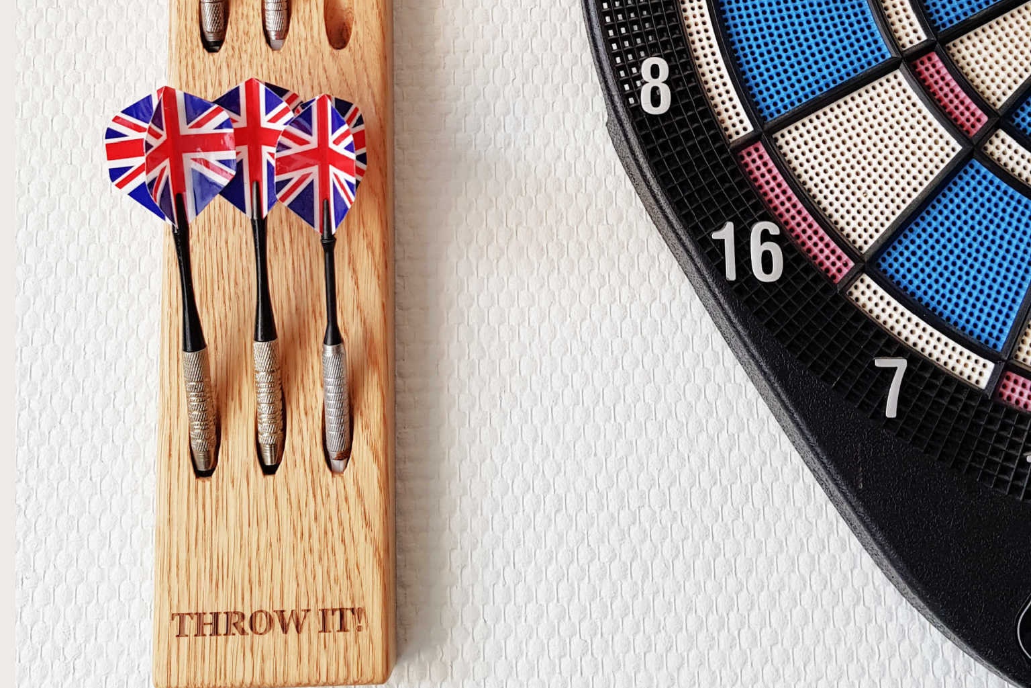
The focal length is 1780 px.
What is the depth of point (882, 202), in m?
0.660
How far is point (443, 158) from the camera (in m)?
0.697
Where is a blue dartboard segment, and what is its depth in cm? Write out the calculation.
Location: (800, 35)
Endpoints: (731, 49), (875, 21)
Size in pixels = sqrt((875 - 731)^2 + (49 - 21)^2) = 147 px
Physical size: about 5.5 cm
Depth = focal length * physical size / size in pixels = 1780 * 5.5 / 147 = 66.6 cm
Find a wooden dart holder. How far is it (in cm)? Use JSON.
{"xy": [295, 518], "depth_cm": 65.7}
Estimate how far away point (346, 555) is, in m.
0.655
